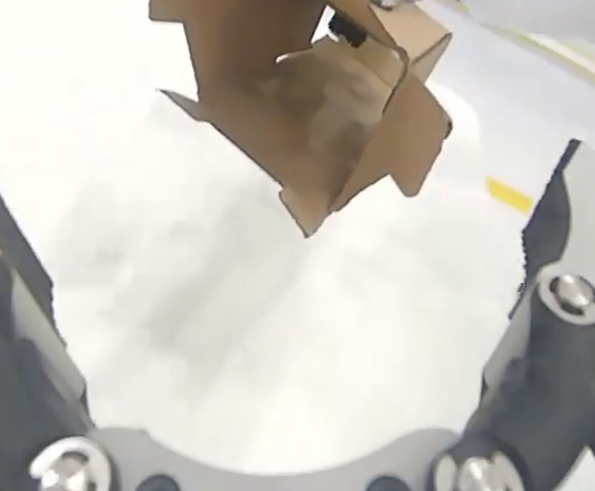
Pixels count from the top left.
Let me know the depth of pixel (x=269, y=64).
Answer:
Around 0.288 metres.
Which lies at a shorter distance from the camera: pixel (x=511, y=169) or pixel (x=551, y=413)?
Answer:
Pixel (x=551, y=413).
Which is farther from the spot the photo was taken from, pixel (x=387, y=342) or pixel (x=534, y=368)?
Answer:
Pixel (x=387, y=342).
